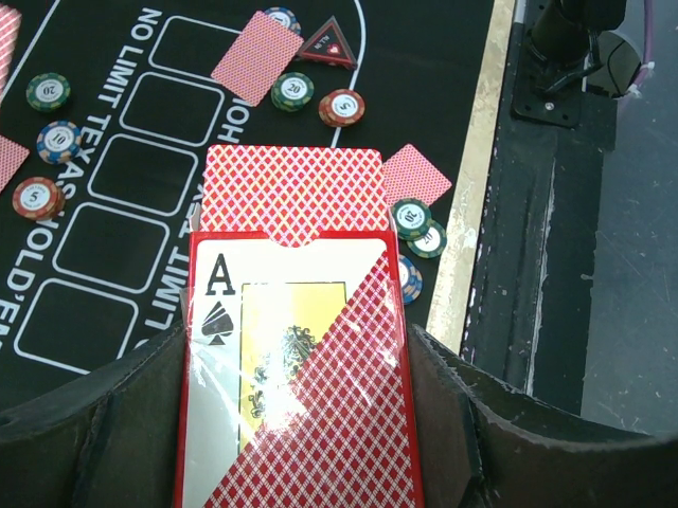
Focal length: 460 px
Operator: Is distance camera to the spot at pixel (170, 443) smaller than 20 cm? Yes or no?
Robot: yes
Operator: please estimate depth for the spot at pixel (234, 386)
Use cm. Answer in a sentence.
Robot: The camera is 11.9 cm from the spot at pixel (234, 386).
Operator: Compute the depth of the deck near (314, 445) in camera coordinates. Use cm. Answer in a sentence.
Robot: I'd say 11.5 cm.
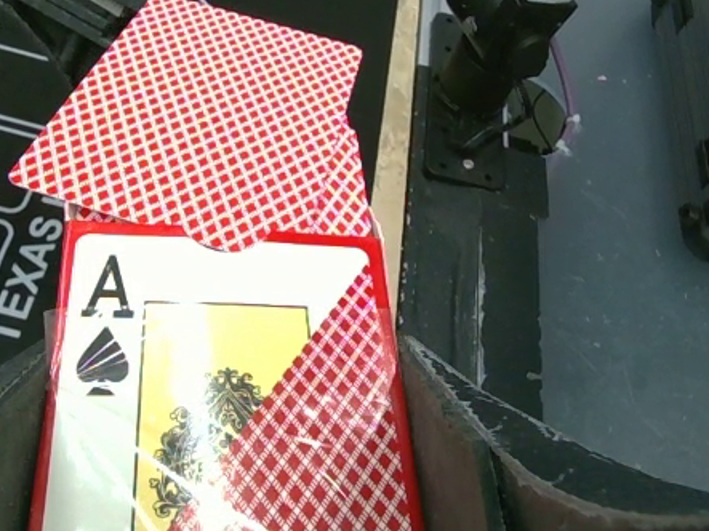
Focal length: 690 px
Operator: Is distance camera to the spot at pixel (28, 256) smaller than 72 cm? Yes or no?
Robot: yes
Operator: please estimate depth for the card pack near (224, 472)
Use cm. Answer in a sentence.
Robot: The camera is 11.0 cm from the card pack near (224, 472).
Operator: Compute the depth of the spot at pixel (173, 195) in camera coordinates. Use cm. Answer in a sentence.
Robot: I'd say 13.7 cm.
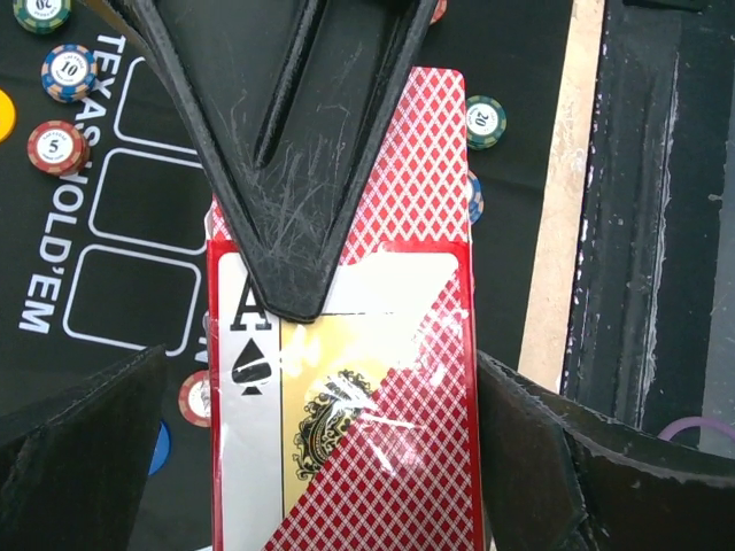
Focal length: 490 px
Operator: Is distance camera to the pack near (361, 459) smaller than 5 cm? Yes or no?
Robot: no
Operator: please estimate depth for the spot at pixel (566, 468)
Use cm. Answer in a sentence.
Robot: The camera is 8.4 cm from the spot at pixel (566, 468).
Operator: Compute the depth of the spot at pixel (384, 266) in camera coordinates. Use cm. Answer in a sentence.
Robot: I'd say 11.6 cm.
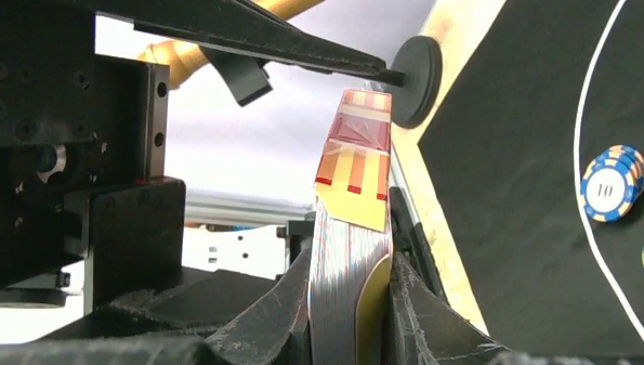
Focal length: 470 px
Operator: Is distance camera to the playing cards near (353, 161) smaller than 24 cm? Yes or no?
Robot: yes
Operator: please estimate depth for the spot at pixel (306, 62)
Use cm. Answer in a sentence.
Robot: The camera is 15.3 cm from the spot at pixel (306, 62).
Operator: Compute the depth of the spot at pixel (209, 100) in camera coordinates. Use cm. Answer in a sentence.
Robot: I'd say 68.8 cm.
